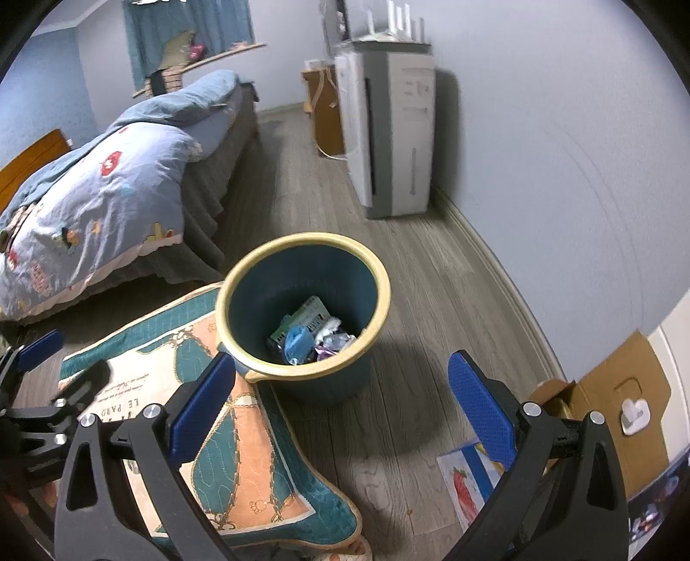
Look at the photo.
From where this photo was taken, how far away is the point at [248, 226], in cm?
96.8
If you measured straight from the point at [501, 449] to the point at [367, 223] with a ruler, what would you get, in cm?
88.2
Give me the depth of the point at [419, 501]. (in cm)
35.7
